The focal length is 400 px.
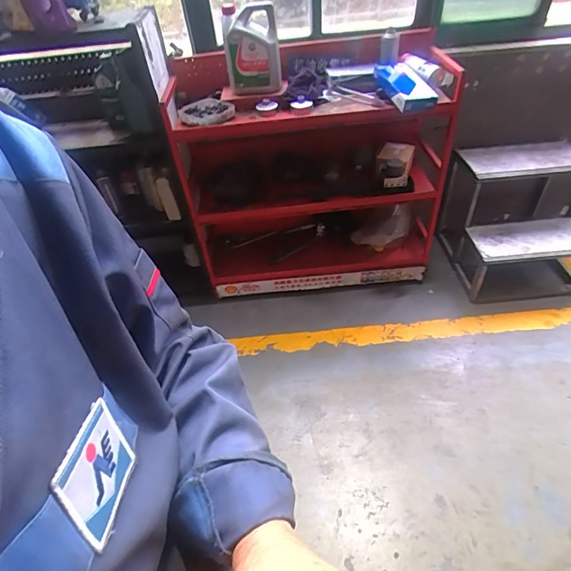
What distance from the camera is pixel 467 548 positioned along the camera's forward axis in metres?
1.149

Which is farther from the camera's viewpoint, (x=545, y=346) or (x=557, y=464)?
(x=545, y=346)

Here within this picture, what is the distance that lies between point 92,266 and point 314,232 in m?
1.788

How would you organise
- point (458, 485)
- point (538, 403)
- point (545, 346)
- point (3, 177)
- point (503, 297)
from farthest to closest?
point (503, 297) → point (545, 346) → point (538, 403) → point (458, 485) → point (3, 177)

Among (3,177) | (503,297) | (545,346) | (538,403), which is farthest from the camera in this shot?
(503,297)

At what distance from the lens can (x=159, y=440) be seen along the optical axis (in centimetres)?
30.8

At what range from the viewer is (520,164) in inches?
67.14

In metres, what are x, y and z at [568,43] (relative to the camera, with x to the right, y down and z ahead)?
(1.271, -1.087, 1.818)

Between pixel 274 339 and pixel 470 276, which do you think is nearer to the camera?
pixel 274 339

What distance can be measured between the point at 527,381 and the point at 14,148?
167.8 cm

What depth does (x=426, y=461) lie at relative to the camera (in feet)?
4.395

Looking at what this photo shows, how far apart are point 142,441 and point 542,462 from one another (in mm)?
1433

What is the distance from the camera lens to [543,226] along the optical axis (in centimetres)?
177.2

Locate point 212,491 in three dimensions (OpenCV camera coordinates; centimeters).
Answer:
(-5.2, 14.5, 28.6)

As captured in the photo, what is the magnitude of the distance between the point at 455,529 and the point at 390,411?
40.2cm

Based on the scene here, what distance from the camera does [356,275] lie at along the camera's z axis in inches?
75.38

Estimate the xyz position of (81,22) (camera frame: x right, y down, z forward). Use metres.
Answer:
(-0.636, -0.819, 1.260)

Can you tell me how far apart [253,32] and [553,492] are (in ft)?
5.552

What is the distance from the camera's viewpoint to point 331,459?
4.481 ft

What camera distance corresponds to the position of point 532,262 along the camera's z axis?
184.0 cm

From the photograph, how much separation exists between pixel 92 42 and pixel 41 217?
4.420ft

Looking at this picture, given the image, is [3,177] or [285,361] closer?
[3,177]

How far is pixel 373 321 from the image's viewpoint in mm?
1871
